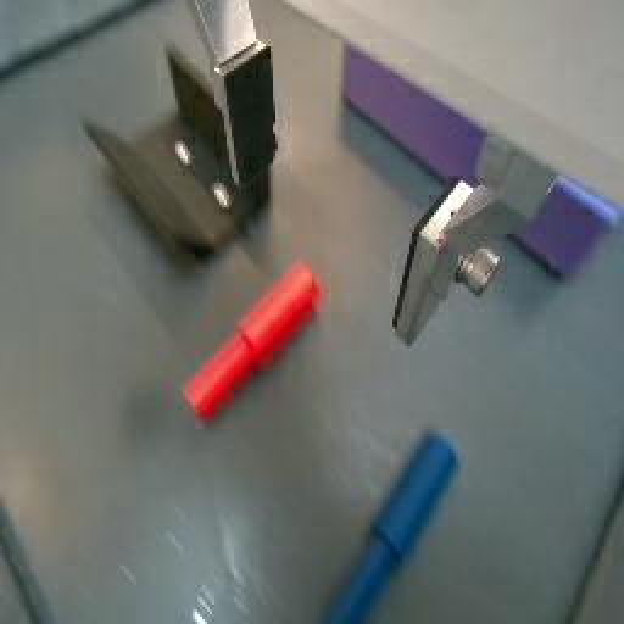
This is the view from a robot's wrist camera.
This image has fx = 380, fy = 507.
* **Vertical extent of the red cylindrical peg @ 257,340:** 2.1 centimetres.
